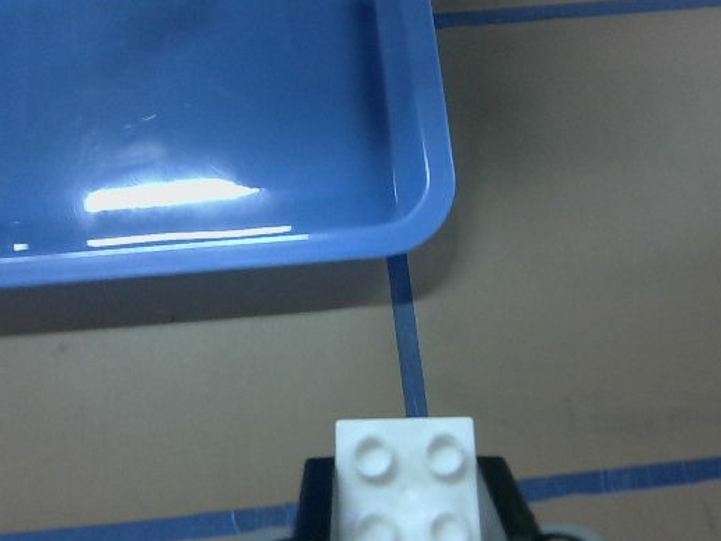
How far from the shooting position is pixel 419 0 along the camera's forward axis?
0.319 m

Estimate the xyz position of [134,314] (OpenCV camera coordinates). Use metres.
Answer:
(-0.107, 0.021, 0.307)

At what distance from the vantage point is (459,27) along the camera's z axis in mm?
356

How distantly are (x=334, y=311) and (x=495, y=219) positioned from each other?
92 millimetres

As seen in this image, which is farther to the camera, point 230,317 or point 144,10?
point 144,10

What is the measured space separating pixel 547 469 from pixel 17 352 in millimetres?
248

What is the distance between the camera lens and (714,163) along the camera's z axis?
12.98 inches

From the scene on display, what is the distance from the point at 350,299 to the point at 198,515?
117 mm

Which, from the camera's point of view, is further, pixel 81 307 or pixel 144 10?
pixel 144 10

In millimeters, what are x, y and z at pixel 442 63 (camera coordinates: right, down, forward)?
(44, -112, 349)

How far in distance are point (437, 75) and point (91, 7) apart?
201 millimetres

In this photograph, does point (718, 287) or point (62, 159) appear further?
point (62, 159)

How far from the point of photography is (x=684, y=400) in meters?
0.295

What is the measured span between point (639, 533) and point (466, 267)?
5.42 inches

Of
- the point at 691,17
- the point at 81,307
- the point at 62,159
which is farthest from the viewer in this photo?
the point at 691,17

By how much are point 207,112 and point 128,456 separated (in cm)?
17.4

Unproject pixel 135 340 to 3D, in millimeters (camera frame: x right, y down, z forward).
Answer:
(-105, 33, 304)

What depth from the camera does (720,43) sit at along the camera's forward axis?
1.151 feet

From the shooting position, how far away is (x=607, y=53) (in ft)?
1.148

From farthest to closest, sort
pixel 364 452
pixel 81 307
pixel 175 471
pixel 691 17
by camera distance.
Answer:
pixel 691 17 > pixel 81 307 > pixel 175 471 > pixel 364 452

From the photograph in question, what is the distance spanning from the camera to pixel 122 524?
0.281m

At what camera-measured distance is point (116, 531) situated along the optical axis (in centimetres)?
28.0

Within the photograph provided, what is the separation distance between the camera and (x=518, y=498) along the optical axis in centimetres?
13.5
